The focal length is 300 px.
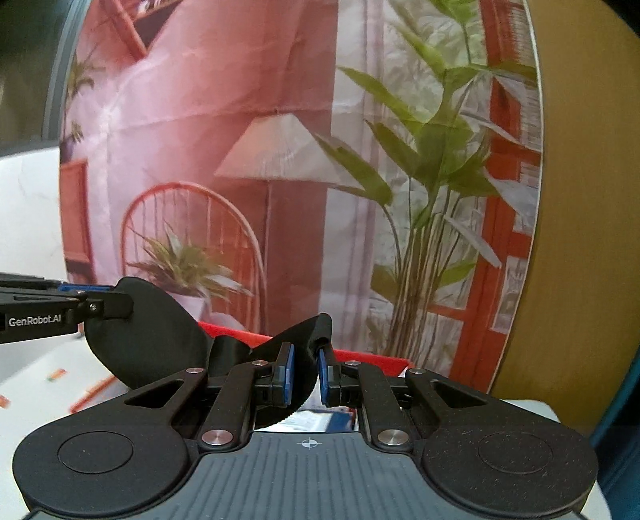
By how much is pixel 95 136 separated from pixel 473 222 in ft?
3.014

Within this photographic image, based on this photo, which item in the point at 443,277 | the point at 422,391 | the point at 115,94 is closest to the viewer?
the point at 422,391

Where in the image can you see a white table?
[38,365]

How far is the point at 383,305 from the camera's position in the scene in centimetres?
50.1

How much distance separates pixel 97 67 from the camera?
53.9 cm

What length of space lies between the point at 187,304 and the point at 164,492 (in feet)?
2.268

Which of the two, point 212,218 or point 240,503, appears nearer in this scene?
point 240,503

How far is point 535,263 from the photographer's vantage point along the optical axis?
1.329 ft

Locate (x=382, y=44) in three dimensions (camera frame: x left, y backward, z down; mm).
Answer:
(-115, -358, -372)

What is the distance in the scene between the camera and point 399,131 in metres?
0.405

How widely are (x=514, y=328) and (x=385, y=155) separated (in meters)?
0.379

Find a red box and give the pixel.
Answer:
[360, 356]

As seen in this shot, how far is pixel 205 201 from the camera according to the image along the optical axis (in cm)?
58.0

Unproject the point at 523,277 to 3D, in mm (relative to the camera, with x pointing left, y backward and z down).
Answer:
(-365, -419, -4)

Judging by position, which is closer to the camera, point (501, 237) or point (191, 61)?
point (501, 237)

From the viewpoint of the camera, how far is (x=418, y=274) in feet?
1.531

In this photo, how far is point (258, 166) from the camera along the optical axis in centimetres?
52.6

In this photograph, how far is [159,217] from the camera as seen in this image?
62.2 cm

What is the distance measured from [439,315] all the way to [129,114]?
821 mm
